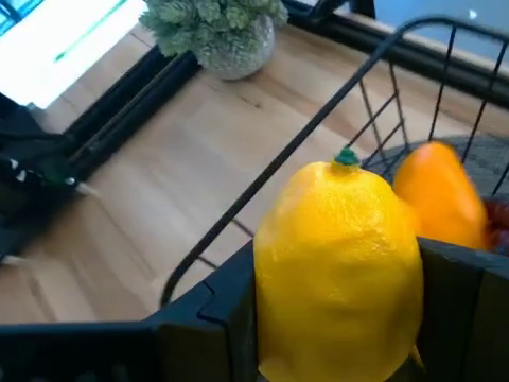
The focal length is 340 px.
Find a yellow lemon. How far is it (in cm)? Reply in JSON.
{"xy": [337, 255], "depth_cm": 6.8}
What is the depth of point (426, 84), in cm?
33.5
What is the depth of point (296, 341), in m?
0.076
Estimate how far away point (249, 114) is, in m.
0.381
